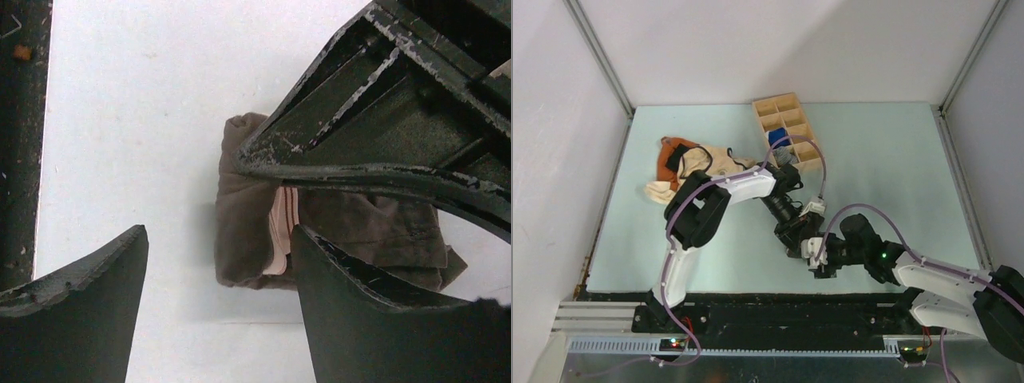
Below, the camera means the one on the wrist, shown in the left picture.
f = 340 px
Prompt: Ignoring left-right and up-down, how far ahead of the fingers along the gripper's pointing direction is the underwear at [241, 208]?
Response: 0.009 metres

